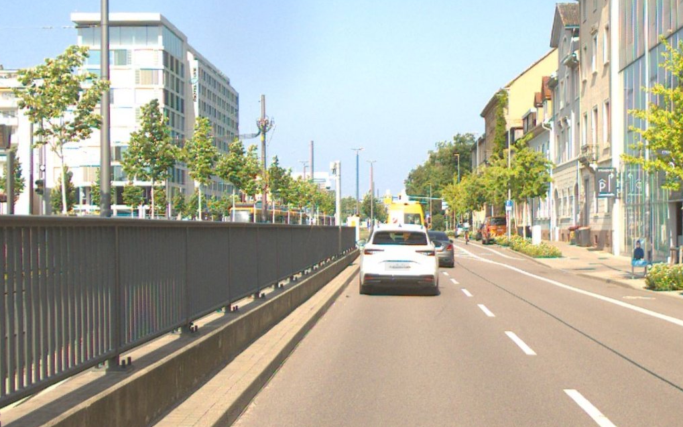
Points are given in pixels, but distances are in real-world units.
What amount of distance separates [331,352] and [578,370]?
125 inches

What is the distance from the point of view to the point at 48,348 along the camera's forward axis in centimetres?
607

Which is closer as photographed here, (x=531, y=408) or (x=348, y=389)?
(x=531, y=408)

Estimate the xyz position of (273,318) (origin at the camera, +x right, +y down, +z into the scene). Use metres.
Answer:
(-0.92, 1.35, 14.78)

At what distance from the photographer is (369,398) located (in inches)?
381

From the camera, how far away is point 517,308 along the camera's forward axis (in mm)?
20766

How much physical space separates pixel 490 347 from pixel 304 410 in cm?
523

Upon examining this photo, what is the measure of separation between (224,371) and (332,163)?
26.2 meters

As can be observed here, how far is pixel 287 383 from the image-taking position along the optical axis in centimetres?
1068

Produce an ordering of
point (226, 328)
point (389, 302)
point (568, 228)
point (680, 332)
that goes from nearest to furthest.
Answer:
point (226, 328)
point (680, 332)
point (389, 302)
point (568, 228)

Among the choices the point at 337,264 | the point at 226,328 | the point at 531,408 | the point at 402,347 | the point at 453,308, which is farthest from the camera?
the point at 337,264

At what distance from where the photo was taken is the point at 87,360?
6.72 metres

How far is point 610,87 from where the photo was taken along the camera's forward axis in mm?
57046

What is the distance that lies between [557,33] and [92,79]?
50908 mm

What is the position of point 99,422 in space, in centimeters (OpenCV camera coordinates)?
(-136, 113, 625)

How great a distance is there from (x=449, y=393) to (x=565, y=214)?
64.1 m

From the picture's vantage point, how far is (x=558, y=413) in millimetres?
8786

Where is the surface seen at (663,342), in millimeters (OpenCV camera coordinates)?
(4488, 1707, 14749)

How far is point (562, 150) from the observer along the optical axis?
74.8 meters

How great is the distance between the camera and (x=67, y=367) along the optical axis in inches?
249

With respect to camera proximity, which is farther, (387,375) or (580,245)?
(580,245)

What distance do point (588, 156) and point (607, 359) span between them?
52359mm

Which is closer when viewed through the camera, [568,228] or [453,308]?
[453,308]
